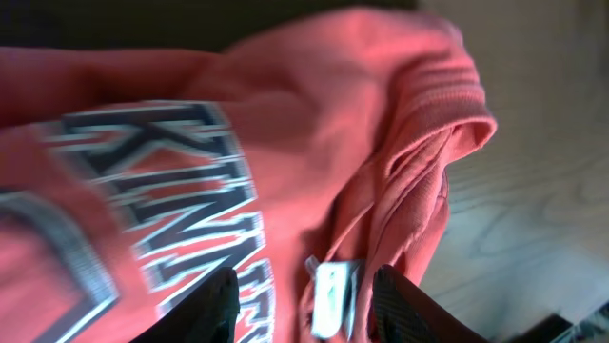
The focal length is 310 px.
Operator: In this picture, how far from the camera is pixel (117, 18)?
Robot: Close to 11.2 cm.
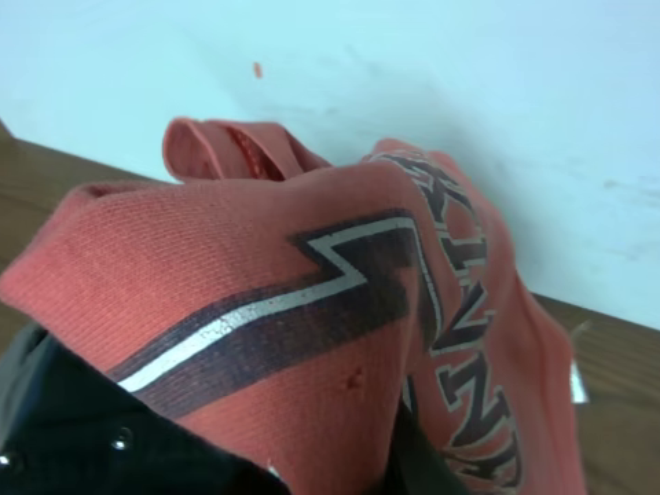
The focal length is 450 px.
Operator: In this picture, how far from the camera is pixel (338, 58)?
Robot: Close to 27.8 cm.
